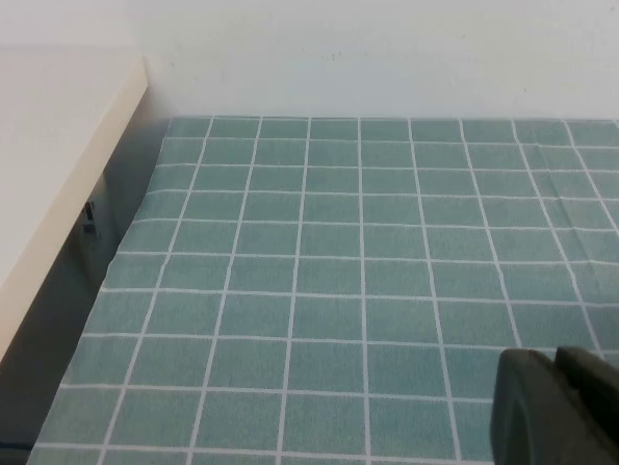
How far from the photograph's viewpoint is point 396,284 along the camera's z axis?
1.418 ft

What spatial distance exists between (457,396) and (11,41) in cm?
50.9

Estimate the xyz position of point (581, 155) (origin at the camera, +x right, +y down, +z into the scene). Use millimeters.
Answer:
(236, -67, 558)

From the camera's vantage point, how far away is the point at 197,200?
0.510m

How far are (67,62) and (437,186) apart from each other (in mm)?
353

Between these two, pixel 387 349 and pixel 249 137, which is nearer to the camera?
pixel 387 349

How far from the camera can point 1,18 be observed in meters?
0.580

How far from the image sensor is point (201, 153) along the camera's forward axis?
56.4cm

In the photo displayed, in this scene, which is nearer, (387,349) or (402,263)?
(387,349)

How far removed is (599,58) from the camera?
1.873 ft

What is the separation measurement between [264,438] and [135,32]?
15.83 inches

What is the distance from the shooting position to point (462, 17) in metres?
0.555

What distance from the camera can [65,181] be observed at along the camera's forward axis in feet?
1.434

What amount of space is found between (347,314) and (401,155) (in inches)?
7.94

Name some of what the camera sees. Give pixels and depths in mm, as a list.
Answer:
- pale ledge (42, 165): 451 mm

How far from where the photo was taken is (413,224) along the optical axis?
0.484 meters

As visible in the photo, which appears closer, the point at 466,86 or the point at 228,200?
the point at 228,200

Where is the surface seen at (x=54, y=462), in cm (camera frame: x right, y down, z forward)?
(-13.2, 12.0, 33.0)
